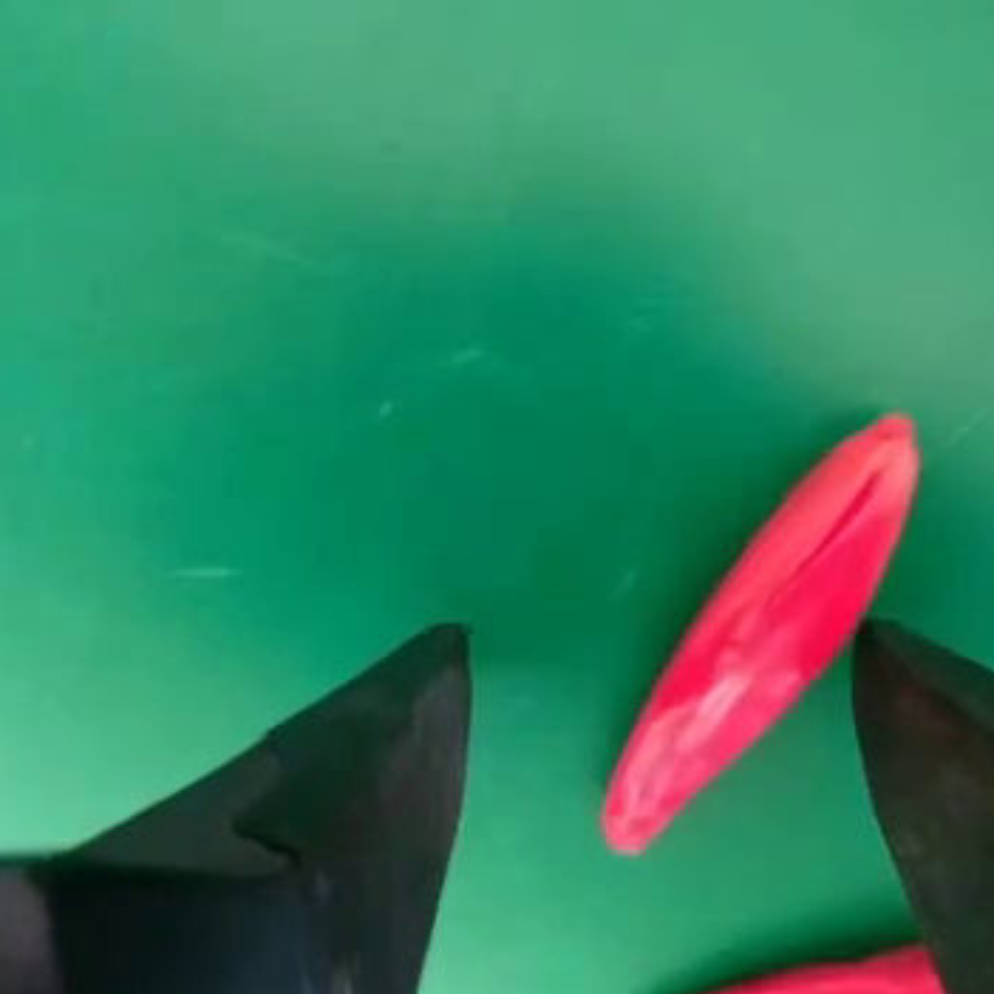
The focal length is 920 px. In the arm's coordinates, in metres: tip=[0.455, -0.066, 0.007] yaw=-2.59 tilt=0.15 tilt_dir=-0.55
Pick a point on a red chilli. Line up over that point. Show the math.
Red chilli: at (768, 630)
Going straight down, the gripper lands at: (666, 646)
Error right in the image ≈ 0.012 m
Error up in the image ≈ 0.004 m
Image right, in the arm's axes = (cos(yaw), sin(yaw)) = (cos(-2.59), sin(-2.59)) = (-0.852, -0.524)
Image up, in the arm's axes = (-sin(yaw), cos(yaw)) = (0.524, -0.852)
Move = error right × image right + error up × image up = 0.012 × (-0.852, -0.524) + 0.004 × (0.524, -0.852) = (-0.008, -0.010) m
New position = tip + move = (0.455, -0.066) + (-0.008, -0.010) = (0.447, -0.076) m
Distance to move = √((-0.008)² + (-0.010)²) = 0.013 m
Already lined up (within 0.02 m)? 0.013 < 0.02, so yes
